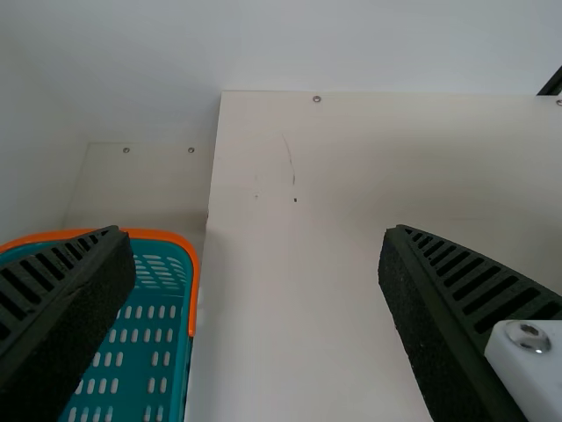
Input: Which sits closer to the camera, the point at column 126, row 114 or the point at column 493, row 18, in this frame? Return JSON.
Output: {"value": "point at column 493, row 18"}
Input: Determine whether the point at column 284, row 287 or the point at column 412, row 180 is closer to the camera. Return JSON.
Output: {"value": "point at column 284, row 287"}
Input: Estimate depth: the point at column 421, row 121. Measure in mm. No need to be exact. Return JSON.
Output: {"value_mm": 583}
